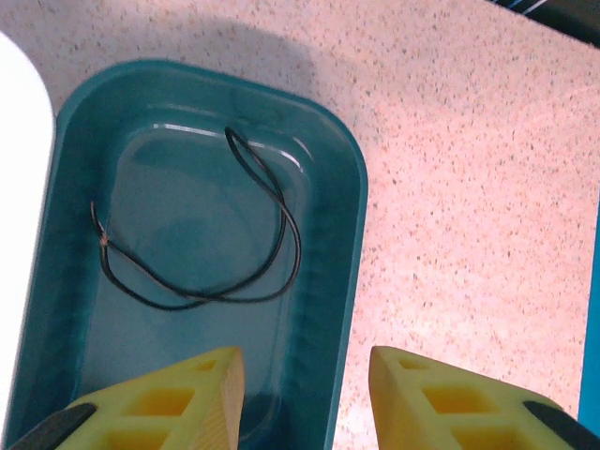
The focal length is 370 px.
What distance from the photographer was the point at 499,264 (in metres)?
0.333

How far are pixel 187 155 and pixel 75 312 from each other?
4.65 inches

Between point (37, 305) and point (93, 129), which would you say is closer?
point (37, 305)

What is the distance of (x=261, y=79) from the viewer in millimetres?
265

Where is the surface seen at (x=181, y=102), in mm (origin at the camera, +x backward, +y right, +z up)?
(-214, -70, 74)

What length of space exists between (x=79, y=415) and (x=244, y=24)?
268 millimetres

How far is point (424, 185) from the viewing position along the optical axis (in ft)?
1.010

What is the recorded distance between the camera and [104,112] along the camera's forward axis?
19.3 cm

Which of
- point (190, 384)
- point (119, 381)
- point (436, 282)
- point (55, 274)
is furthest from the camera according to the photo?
point (436, 282)

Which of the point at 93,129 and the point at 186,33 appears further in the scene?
the point at 186,33

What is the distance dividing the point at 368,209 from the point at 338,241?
72mm

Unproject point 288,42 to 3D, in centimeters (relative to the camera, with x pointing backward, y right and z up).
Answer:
(-27.2, -1.0, 13.9)

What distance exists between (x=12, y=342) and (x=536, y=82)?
1.456 ft

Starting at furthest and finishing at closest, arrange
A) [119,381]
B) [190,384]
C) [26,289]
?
[119,381]
[26,289]
[190,384]

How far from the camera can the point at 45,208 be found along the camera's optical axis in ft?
0.544

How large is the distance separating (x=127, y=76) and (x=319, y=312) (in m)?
0.173

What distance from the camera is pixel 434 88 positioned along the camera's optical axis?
31.3 cm

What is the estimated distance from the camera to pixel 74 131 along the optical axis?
17.7 centimetres

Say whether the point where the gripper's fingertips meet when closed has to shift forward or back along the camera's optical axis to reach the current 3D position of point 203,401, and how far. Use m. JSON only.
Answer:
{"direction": "back", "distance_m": 0.029}

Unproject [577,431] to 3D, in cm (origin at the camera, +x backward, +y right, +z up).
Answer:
(-5.5, 4.2, -3.1)

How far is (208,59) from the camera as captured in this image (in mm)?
254

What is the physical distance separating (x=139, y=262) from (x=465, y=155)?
10.91 inches

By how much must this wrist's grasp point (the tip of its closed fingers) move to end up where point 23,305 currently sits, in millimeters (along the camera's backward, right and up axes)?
(-66, -123, 1)

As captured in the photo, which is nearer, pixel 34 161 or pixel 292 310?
pixel 34 161

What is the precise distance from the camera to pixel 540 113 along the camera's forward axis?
1.152 feet

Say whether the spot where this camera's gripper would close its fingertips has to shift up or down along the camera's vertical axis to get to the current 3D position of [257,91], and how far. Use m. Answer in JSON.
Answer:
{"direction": "up", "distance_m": 0.108}

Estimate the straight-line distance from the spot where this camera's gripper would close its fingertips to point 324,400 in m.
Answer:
0.140
